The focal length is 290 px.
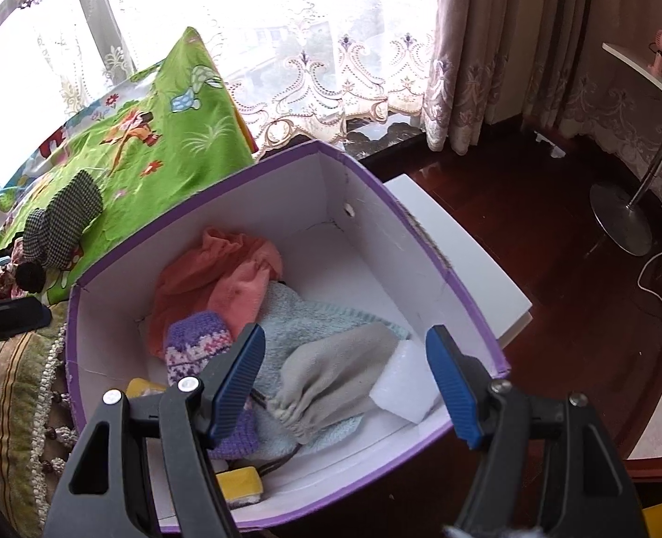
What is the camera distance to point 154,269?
0.857 ft

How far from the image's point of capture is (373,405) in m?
0.227

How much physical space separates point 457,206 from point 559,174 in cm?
64.8

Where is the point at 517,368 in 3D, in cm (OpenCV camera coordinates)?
(51.7, 29.0, 65.1)

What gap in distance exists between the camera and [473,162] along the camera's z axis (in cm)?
104.9

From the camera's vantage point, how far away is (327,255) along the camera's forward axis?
0.315 meters

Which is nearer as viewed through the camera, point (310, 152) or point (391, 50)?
point (310, 152)

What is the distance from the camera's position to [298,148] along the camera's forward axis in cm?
24.1

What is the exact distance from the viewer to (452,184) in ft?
3.290

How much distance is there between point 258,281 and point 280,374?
86 millimetres

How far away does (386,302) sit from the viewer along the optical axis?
28.0 centimetres

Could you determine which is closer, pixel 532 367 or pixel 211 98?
pixel 211 98

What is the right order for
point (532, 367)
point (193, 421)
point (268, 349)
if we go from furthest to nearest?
point (532, 367) > point (268, 349) > point (193, 421)

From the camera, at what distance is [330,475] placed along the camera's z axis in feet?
0.625

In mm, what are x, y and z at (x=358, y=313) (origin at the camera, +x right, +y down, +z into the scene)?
(26, 42, 272)

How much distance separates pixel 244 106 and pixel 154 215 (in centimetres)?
69.8

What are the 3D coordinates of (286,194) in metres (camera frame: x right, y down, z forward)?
(-0.045, -0.073, 0.277)

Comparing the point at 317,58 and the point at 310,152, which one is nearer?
the point at 310,152

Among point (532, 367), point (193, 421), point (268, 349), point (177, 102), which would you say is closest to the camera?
point (193, 421)

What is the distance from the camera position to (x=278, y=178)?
25.6 centimetres

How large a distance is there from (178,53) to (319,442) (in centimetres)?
56.6

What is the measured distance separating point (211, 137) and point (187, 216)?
0.324 feet

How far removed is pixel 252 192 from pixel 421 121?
38.54 inches
